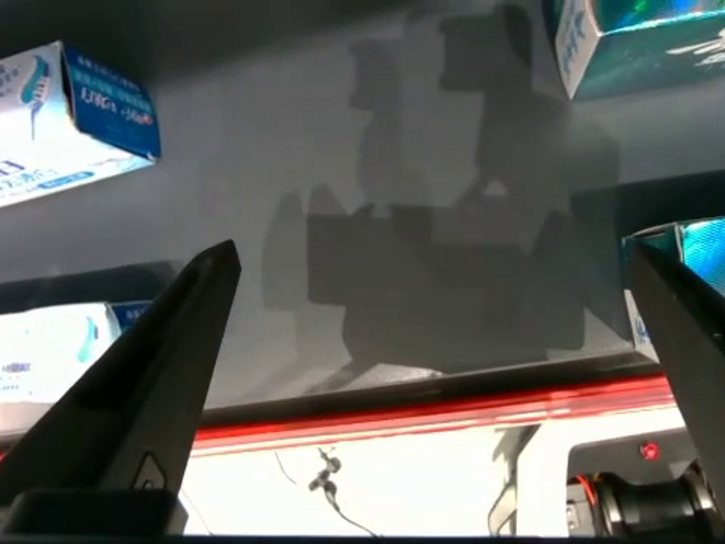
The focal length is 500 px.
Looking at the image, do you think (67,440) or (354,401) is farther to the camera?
(354,401)

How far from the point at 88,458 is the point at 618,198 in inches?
6.55

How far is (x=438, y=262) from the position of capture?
0.18 meters

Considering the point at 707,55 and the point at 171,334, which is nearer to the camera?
the point at 171,334

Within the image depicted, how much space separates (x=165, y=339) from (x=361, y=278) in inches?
3.76

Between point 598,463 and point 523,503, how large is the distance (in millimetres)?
145

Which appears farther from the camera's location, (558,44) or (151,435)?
(558,44)

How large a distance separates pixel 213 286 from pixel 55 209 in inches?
5.65

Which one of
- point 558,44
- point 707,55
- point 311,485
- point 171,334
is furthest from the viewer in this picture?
point 311,485

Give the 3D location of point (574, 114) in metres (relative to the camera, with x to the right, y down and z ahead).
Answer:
(0.075, -0.055, 0.169)

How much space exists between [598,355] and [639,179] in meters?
0.06

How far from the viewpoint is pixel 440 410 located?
0.18 m

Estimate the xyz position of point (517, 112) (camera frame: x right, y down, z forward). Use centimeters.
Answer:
(5.6, -5.7, 17.5)

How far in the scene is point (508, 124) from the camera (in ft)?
0.58

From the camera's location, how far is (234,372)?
20.1cm

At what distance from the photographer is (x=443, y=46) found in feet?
0.60

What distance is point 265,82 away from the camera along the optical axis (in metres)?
0.20

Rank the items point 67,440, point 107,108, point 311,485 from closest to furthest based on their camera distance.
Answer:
point 67,440 < point 107,108 < point 311,485

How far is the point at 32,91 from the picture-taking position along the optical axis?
0.594 feet

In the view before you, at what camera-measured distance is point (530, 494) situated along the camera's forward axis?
81.5 cm

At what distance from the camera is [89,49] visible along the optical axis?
0.22m

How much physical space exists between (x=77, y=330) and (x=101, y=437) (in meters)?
0.11

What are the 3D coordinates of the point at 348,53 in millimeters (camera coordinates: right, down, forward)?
(-5, -83, 191)
